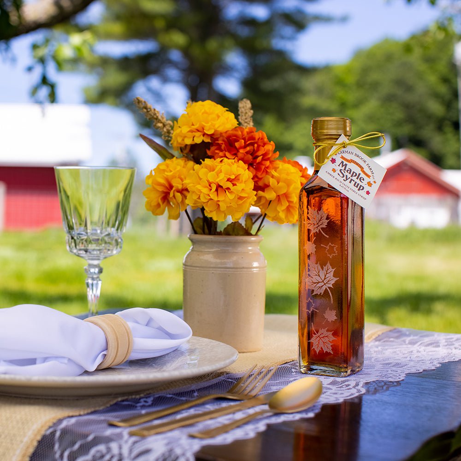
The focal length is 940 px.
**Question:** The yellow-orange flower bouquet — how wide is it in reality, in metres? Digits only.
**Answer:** 0.187

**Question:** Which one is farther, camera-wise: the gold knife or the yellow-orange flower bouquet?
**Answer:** yellow-orange flower bouquet

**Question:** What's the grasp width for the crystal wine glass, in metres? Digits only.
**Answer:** 0.076

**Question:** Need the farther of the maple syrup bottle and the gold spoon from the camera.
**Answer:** maple syrup bottle

